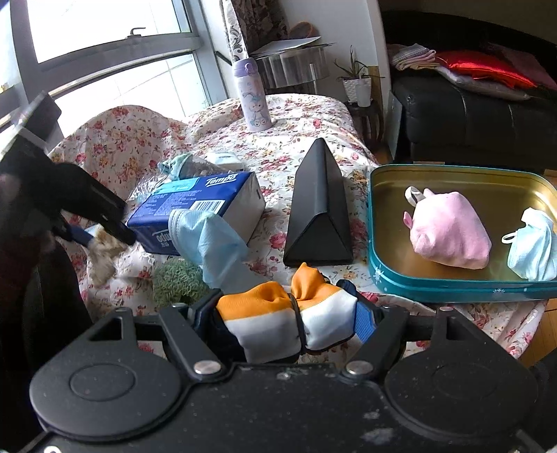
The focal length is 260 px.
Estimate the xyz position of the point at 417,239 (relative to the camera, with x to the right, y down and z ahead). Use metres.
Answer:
(0.111, 0.008, 0.196)

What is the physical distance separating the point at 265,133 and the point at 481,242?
19.31 inches

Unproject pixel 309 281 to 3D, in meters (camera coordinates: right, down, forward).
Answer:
(0.013, 0.026, 0.132)

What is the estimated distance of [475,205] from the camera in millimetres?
264

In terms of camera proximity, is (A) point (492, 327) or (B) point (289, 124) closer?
(A) point (492, 327)

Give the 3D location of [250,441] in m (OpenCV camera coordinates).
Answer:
(-0.007, 0.041, 0.038)

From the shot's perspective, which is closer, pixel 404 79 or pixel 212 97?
pixel 404 79

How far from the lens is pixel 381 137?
1.18 meters

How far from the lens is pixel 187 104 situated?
1405mm

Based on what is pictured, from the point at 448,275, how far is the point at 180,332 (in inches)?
8.92

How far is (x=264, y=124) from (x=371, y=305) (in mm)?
552

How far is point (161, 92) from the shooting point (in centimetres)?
129.7

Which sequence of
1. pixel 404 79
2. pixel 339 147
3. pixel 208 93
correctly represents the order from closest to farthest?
1. pixel 339 147
2. pixel 404 79
3. pixel 208 93

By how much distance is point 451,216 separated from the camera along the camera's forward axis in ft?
0.62

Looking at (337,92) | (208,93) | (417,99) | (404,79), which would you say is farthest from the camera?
(208,93)

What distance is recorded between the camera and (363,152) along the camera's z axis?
1.405 ft

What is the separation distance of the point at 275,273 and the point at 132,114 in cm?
56.9

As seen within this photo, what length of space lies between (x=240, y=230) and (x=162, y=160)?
41.3cm

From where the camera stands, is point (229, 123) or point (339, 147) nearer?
point (339, 147)

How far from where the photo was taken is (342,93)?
1.09m

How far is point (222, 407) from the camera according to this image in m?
0.05

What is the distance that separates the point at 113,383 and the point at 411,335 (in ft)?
0.33

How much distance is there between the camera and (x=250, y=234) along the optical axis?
0.28m
